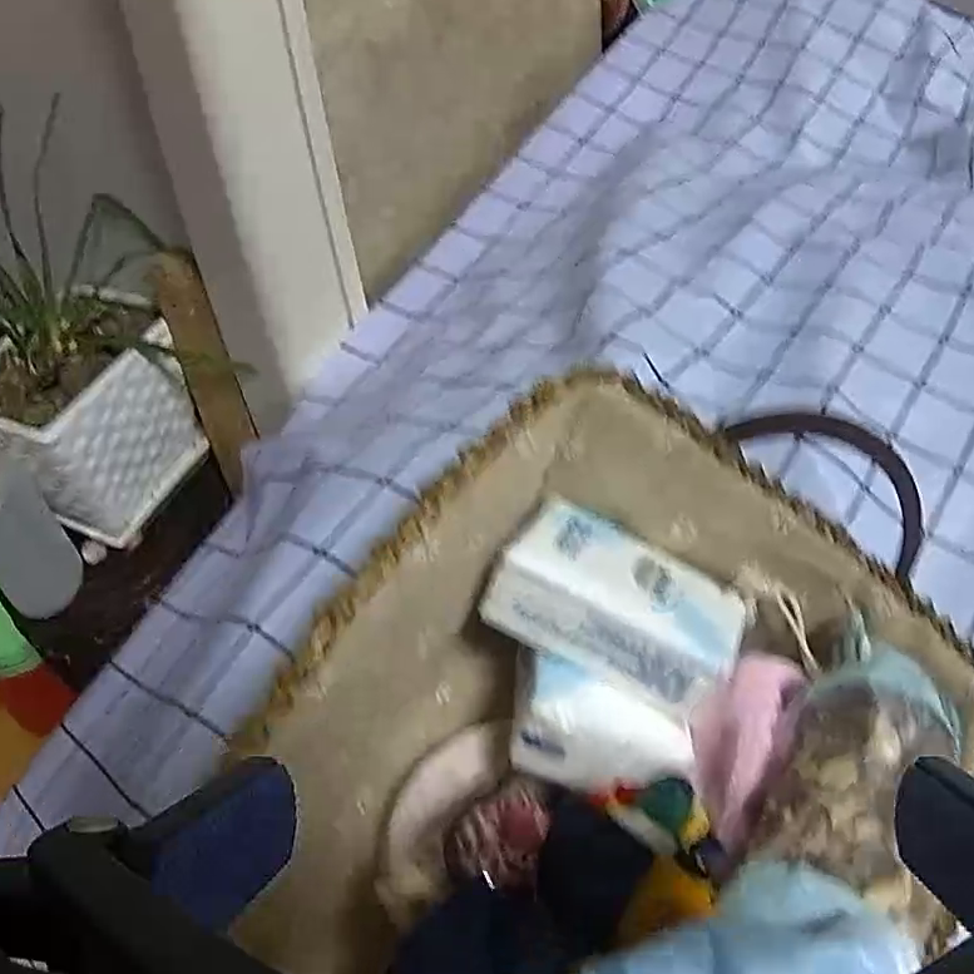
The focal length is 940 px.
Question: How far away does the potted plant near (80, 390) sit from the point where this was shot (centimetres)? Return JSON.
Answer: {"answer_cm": 50.0}

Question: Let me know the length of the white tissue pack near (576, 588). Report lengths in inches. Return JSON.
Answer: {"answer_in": 2.8}

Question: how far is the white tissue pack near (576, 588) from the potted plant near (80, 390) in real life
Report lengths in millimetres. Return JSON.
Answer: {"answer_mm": 401}

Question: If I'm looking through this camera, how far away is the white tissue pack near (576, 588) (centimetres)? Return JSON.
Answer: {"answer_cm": 26.5}

